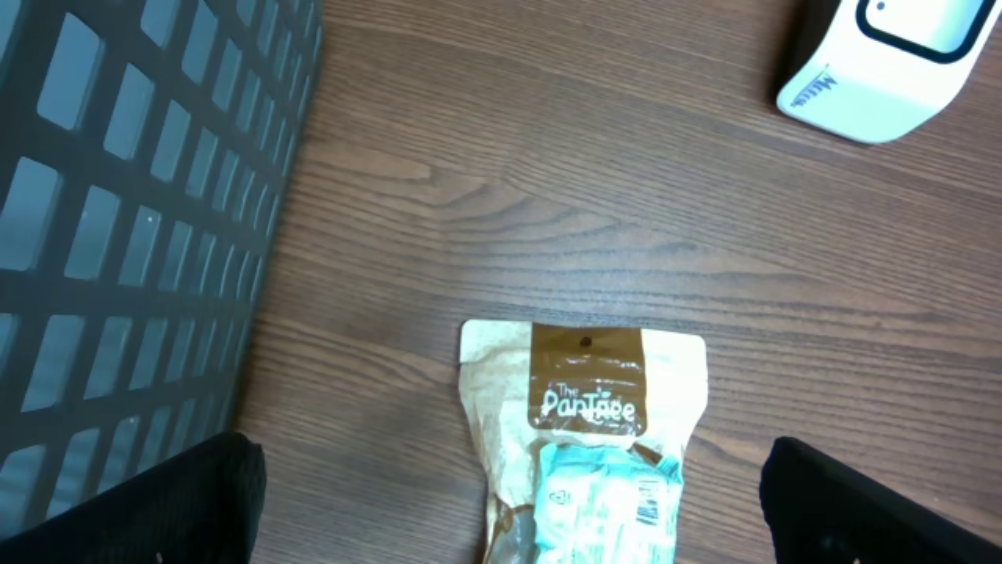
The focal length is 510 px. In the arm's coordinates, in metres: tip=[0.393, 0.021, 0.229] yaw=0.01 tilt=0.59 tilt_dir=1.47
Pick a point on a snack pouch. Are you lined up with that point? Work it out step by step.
Snack pouch: pixel (583, 397)
Going straight down, the gripper lands at: (473, 384)
Gap right in the image: about 0.063 m
Gap up in the image: about -0.007 m
Image right, in the arm's axes = (cos(yaw), sin(yaw)) = (cos(0.01), sin(0.01)) = (1.000, 0.010)
Image up, in the arm's axes = (-sin(yaw), cos(yaw)) = (-0.010, 1.000)
Move = gap right * image right + gap up * image up = 0.063 * (1.000, 0.010) + (-0.007) * (-0.010, 1.000) = (0.063, -0.006) m
New position = tip + move = (0.393, 0.021) + (0.063, -0.006) = (0.456, 0.015) m
Length of the move = sqrt(0.063^2 + (-0.006)^2) = 0.063 m
Lined up (within 0.02 m)? 0.063 >= 0.02, so no
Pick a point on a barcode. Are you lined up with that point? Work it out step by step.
Barcode: pixel (648, 486)
Going straight down, the gripper lands at: (473, 384)
Gap right in the image: about 0.093 m
Gap up in the image: about -0.052 m
Image right, in the arm's axes = (cos(yaw), sin(yaw)) = (cos(0.01), sin(0.01)) = (1.000, 0.010)
Image up, in the arm's axes = (-sin(yaw), cos(yaw)) = (-0.010, 1.000)
Move = gap right * image right + gap up * image up = 0.093 * (1.000, 0.010) + (-0.052) * (-0.010, 1.000) = (0.094, -0.051) m
New position = tip + move = (0.393, 0.021) + (0.094, -0.051) = (0.487, -0.030) m
Length of the move = sqrt(0.094^2 + (-0.051)^2) = 0.107 m
Lined up (within 0.02 m)? 0.107 >= 0.02, so no
